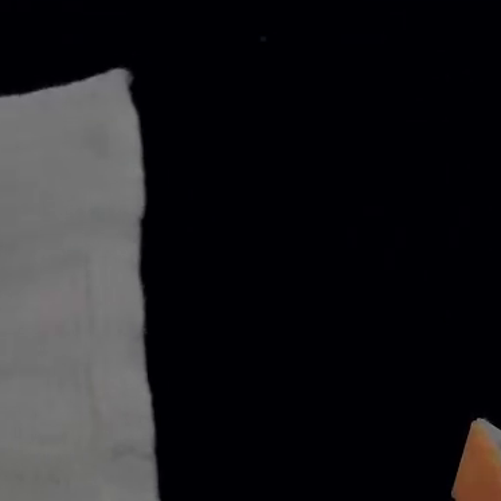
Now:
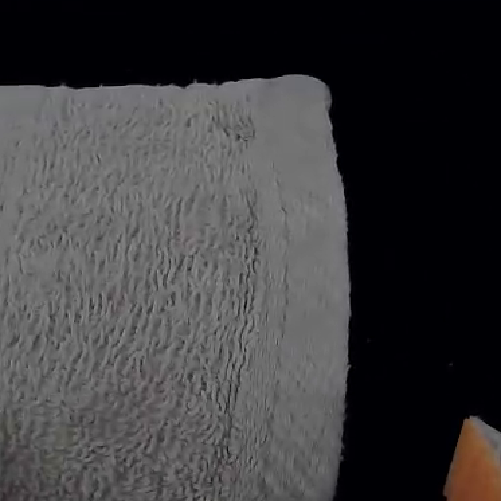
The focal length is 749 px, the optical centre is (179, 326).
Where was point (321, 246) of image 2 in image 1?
[134, 133]
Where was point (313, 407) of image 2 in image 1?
[133, 190]
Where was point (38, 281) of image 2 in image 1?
[17, 170]
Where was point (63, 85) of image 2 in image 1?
[17, 92]
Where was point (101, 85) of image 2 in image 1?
[34, 89]
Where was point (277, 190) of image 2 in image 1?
[115, 115]
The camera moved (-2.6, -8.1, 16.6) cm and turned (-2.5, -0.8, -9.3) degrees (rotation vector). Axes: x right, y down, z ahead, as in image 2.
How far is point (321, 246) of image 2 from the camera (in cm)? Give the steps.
Match in image 1: (134, 133)
Lens distortion: too large to triangulate
Depth ≈ 13.3 cm
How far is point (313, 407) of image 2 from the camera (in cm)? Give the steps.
Match in image 1: (133, 190)
Lens distortion: small
Corrected for the turn = (133, 190) rotated by (2.5, 0.8, 9.3) degrees = (169, 151)
Parallax in y = 151 - 407 = -256 px
Pixels from centre = 151 - 326 = -175 px
Depth = (focal length * move down - pixels from centre * move ahead) / parallax = (749 * (-8.1) - (-175) * 16.6) / (-256) = (-6066.9 - (-2905)) / (-256) = -3161.9 / (-256) = 12.4 cm
